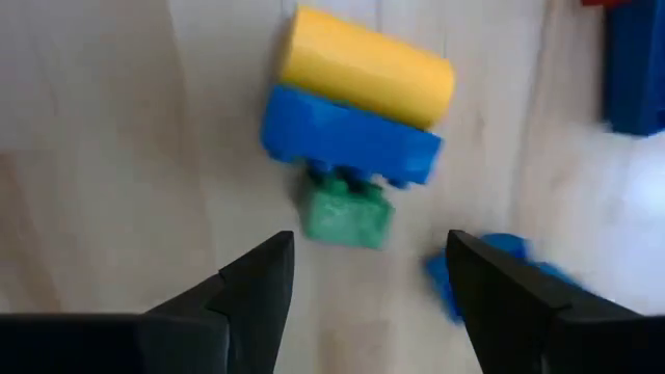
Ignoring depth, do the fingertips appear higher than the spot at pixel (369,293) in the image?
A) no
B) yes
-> B
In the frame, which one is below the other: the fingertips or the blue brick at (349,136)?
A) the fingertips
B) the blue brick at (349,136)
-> A
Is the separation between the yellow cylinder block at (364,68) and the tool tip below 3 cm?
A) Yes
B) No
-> B
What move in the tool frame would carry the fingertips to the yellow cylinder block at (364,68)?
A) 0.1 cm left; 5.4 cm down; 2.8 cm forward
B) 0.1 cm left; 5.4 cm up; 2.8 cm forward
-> B
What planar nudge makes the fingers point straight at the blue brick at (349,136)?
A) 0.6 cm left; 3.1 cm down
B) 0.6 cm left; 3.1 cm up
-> B
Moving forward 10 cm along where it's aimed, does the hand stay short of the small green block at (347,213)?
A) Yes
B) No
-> B
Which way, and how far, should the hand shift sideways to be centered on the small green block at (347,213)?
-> 0.6 cm left
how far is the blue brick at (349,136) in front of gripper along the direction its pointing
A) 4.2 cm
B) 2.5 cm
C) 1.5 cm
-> B
